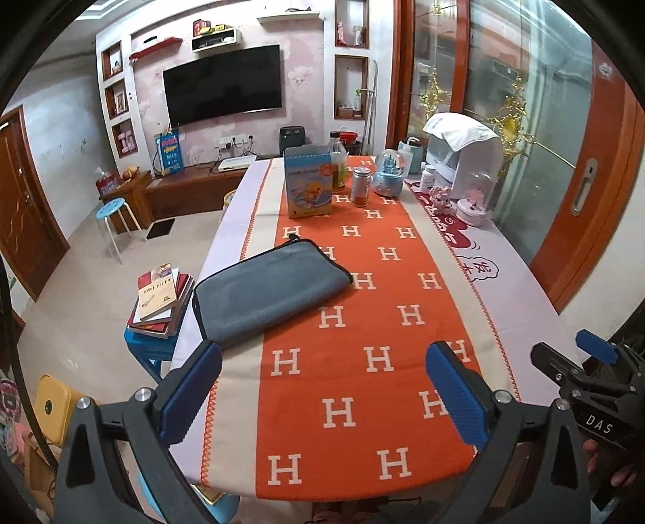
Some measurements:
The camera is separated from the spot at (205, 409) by 30.9 centimeters.
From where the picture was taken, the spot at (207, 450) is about 26.3 centimeters away.
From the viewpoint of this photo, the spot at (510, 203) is 74.3 centimeters away.
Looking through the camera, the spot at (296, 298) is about 44.3 centimeters away.
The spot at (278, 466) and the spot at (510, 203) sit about 108.7 centimeters from each other.
